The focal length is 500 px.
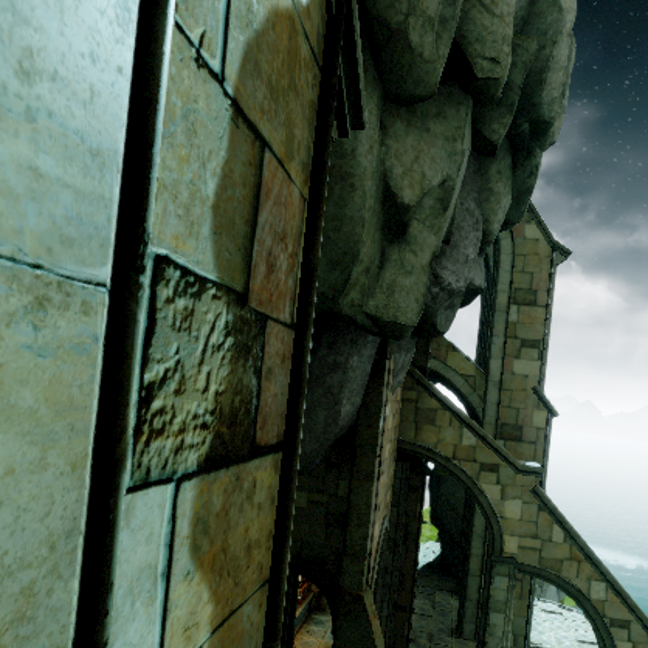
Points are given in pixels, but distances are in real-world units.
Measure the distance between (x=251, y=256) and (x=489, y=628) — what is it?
16015 millimetres

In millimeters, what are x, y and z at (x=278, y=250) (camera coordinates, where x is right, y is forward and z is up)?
(-197, 2383, 321)

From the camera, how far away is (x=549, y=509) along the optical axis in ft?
45.6

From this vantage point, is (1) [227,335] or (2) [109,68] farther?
(1) [227,335]

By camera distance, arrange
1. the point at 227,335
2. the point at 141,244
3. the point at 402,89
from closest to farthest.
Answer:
the point at 141,244 → the point at 227,335 → the point at 402,89

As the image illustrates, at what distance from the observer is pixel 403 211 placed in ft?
35.1

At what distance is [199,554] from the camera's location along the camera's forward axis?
69.7 inches

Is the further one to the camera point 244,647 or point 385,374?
point 385,374

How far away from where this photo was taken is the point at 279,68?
2.29 meters

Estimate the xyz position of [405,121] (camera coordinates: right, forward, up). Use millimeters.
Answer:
(1757, 10879, 4120)

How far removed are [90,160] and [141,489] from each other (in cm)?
86

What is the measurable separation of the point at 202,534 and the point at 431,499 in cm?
2585

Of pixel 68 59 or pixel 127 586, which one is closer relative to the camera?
pixel 68 59

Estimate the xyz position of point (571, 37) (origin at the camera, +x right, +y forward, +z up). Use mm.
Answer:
(6661, 13797, 7517)

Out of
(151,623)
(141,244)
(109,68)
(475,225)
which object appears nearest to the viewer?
(109,68)

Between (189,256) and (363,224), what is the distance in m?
8.84

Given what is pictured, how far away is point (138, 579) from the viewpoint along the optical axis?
56.3 inches

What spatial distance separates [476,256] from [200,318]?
1232 centimetres

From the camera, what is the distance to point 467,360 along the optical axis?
19.4 metres

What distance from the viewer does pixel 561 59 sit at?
42.0 ft

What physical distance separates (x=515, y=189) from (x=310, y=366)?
7.86 metres

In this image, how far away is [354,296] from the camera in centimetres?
1035

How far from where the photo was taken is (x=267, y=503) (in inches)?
95.1
